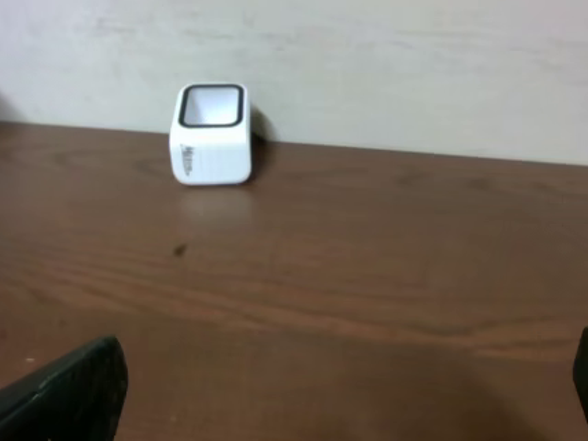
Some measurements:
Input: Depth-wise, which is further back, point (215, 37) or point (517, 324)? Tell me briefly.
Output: point (215, 37)
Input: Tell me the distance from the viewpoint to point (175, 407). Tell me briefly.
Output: It's 28.0 cm away.
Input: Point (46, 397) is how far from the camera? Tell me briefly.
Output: The depth is 7.6 cm.
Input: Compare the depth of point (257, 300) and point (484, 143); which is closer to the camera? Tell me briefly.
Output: Closer: point (257, 300)
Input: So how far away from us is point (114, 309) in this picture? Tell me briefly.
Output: 35.6 cm from the camera.
